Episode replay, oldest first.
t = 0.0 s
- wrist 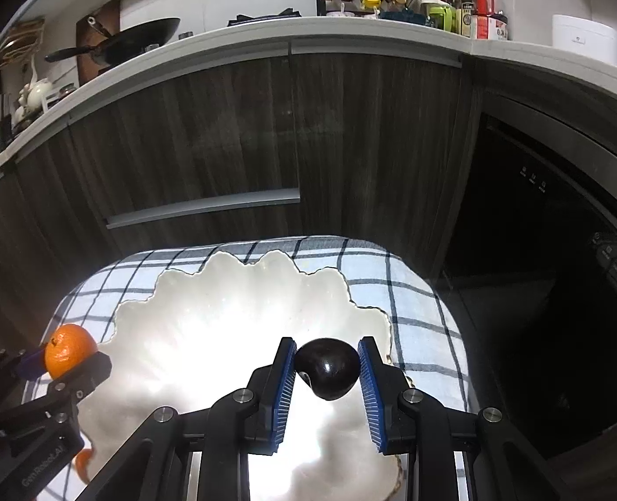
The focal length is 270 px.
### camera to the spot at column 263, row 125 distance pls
522 millimetres

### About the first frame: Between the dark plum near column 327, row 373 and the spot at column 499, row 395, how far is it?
600 millimetres

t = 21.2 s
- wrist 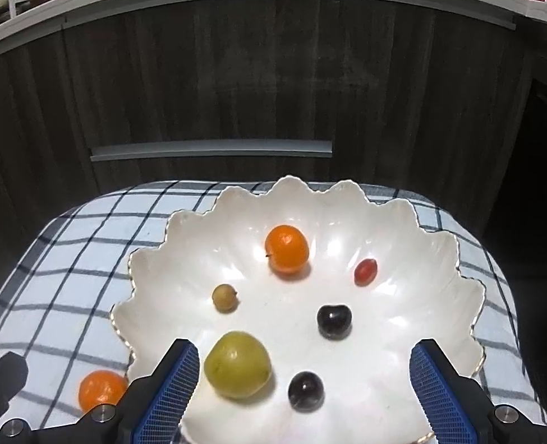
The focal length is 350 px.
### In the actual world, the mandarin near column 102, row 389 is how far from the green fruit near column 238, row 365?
110 millimetres

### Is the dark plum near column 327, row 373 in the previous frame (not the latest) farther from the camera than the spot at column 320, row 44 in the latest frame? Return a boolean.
false

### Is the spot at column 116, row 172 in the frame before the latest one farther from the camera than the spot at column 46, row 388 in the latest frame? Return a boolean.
true

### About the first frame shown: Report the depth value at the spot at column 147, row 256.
392 millimetres

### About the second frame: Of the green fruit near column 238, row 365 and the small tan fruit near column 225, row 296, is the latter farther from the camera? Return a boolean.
true

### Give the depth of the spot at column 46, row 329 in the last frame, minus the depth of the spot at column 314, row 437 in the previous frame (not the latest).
107 millimetres

